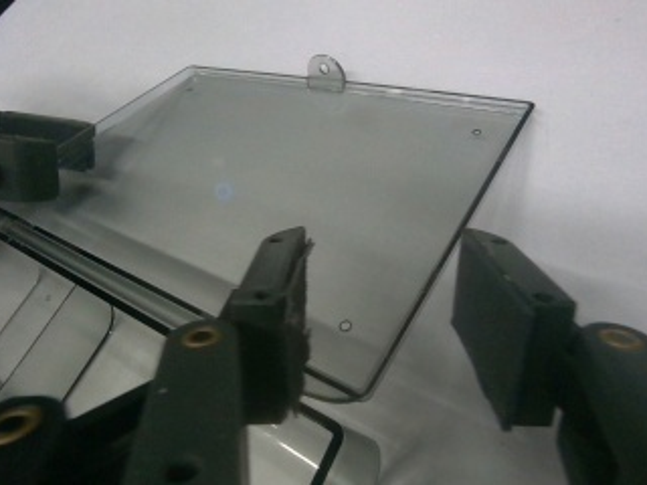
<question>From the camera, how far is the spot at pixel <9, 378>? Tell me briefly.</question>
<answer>The spot at pixel <9, 378> has a depth from the camera of 0.186 metres.</answer>
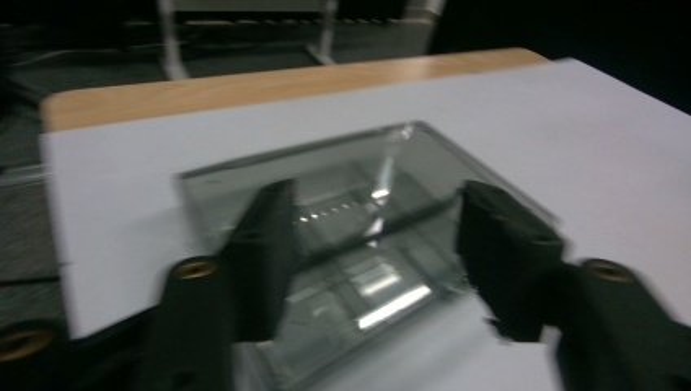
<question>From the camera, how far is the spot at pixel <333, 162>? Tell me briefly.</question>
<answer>The spot at pixel <333, 162> has a depth from the camera of 0.296 metres.</answer>
